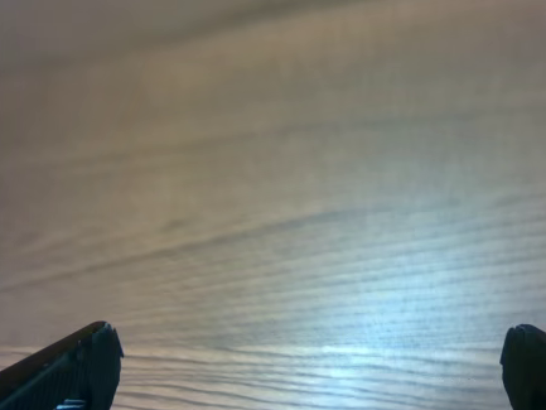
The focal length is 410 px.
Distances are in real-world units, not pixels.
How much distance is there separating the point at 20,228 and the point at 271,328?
1.078 feet

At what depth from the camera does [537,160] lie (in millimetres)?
328

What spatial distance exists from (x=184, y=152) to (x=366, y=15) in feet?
0.826

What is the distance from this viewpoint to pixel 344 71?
426 millimetres

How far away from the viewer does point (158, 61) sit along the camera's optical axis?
0.522 m

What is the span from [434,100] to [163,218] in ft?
0.973

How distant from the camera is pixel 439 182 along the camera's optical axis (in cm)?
35.1

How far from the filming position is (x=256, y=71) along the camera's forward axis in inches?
18.29

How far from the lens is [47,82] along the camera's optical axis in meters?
0.578

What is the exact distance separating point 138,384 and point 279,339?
0.448ft

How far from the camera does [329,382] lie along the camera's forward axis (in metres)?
0.326

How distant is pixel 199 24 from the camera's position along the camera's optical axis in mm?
517

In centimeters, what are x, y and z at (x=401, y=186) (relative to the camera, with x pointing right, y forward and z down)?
(11.7, 36.2, -1.7)

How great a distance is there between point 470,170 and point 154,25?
0.413 metres

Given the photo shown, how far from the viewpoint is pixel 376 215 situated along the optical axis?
36.0 cm

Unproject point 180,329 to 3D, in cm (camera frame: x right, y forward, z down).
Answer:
(-8.3, 38.4, 11.4)

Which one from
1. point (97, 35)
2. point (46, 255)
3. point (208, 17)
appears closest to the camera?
point (46, 255)

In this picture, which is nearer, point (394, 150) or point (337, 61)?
point (394, 150)

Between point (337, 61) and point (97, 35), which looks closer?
point (337, 61)

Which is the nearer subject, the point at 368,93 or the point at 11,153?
the point at 368,93

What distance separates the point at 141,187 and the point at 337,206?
0.718 feet

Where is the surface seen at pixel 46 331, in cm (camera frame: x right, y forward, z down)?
(-22.6, 43.3, 12.6)

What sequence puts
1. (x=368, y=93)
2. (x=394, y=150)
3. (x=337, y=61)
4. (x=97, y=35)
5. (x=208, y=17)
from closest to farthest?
(x=394, y=150) → (x=368, y=93) → (x=337, y=61) → (x=208, y=17) → (x=97, y=35)
